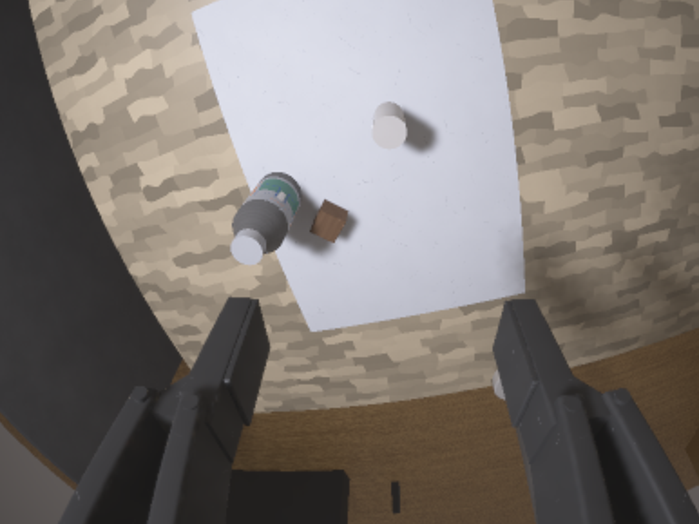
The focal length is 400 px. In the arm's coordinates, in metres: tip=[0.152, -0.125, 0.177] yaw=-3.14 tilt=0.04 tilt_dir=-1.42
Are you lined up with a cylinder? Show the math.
Cylinder: at (388, 126)
Spot straight below the gripper: (384, 131)
Error right in the image ≈ 0.004 m
Error up in the image ≈ 0.005 m
Image right, in the arm's axes = (cos(yaw), sin(yaw)) = (cos(-3.14), sin(-3.14)) = (-1.000, -0.002)
Image up, in the arm's axes = (-sin(yaw), cos(yaw)) = (0.002, -1.000)
Move = error right * image right + error up * image up = 0.004 * (-1.000, -0.002) + 0.005 * (0.002, -1.000) = (-0.004, -0.005) m
Goal = tip + move = (0.152, -0.125) + (-0.004, -0.005) = (0.148, -0.130) m
Length of the move = sqrt((-0.004)^2 + (-0.005)^2) = 0.006 m
Lined up (within 0.02 m)? 0.006 < 0.02, so yes
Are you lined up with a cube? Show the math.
Cube: at (328, 222)
Spot straight below the gripper: (384, 131)
Error right in the image ≈ -0.058 m
Error up in the image ≈ -0.110 m
Image right, in the arm's axes = (cos(yaw), sin(yaw)) = (cos(-3.14), sin(-3.14)) = (-1.000, -0.002)
Image up, in the arm's axes = (-sin(yaw), cos(yaw)) = (0.002, -1.000)
Move = error right * image right + error up * image up = -0.058 * (-1.000, -0.002) + (-0.110) * (0.002, -1.000) = (0.058, 0.110) m
Goal = tip + move = (0.152, -0.125) + (0.058, 0.110) = (0.210, -0.015) m
Length of the move = sqrt(0.058^2 + 0.110^2) = 0.124 m
Lined up (within 0.02 m)? 0.124 >= 0.02, so no
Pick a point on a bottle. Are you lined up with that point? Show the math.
Bottle: at (265, 218)
Spot straight below the gripper: (384, 131)
Error right in the image ≈ -0.107 m
Error up in the image ≈ -0.073 m
Image right, in the arm's axes = (cos(yaw), sin(yaw)) = (cos(-3.14), sin(-3.14)) = (-1.000, -0.002)
Image up, in the arm's axes = (-sin(yaw), cos(yaw)) = (0.002, -1.000)
Move = error right * image right + error up * image up = -0.107 * (-1.000, -0.002) + (-0.073) * (0.002, -1.000) = (0.107, 0.073) m
Goal = tip + move = (0.152, -0.125) + (0.107, 0.073) = (0.259, -0.052) m
Length of the move = sqrt(0.107^2 + 0.073^2) = 0.130 m
Lined up (within 0.02 m)? 0.130 >= 0.02, so no
